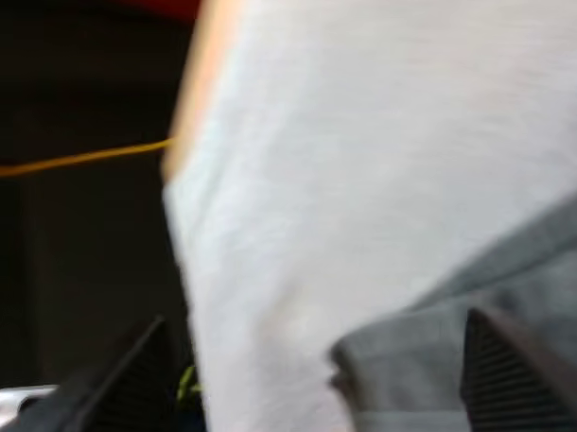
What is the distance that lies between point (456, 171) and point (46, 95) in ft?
3.245

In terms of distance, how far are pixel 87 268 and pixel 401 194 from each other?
2.707ft

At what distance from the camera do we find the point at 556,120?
8.19 inches

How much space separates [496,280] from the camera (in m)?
0.241

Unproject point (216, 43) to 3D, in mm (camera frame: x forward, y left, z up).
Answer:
(543, 68, 162)

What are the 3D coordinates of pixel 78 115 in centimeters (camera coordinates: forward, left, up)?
(109.3, 39.2, 18.8)

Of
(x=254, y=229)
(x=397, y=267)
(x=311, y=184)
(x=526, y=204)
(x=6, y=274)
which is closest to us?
(x=526, y=204)

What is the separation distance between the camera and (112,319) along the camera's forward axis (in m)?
0.997

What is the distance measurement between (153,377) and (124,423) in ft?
0.047

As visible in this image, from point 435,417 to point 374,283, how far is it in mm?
79

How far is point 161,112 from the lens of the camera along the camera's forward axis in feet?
3.867

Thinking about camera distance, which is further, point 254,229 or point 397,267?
point 254,229

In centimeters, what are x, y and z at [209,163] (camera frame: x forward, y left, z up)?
(59.9, 8.2, 5.5)

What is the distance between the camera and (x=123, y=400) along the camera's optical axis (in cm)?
9.3

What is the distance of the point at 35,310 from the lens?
95.1cm

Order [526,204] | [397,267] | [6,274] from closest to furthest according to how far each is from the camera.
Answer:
1. [526,204]
2. [397,267]
3. [6,274]

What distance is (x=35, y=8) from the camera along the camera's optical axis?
110.3cm

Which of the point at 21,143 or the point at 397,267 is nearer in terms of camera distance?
the point at 397,267

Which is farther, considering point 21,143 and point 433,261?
point 21,143

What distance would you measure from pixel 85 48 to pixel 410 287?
102.3cm

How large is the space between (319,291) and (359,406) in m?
0.080

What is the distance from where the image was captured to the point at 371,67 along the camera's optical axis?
313mm

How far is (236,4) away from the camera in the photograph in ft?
1.594
